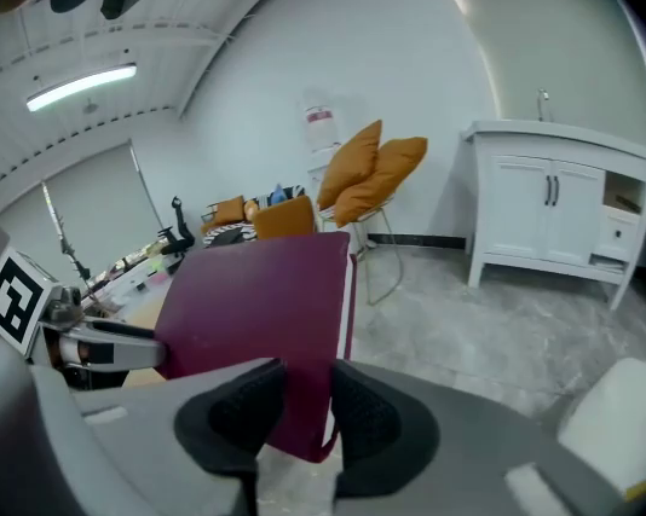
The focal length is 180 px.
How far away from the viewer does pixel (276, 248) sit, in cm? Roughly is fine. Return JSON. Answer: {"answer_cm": 14}
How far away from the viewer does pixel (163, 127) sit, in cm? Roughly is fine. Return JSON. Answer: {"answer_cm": 239}
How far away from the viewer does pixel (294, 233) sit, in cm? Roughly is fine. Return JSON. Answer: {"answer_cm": 177}
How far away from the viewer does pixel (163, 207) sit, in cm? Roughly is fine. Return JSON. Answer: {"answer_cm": 269}
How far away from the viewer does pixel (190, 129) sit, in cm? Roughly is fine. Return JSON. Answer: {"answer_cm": 260}
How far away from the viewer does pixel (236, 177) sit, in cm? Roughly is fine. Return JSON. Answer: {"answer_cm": 246}
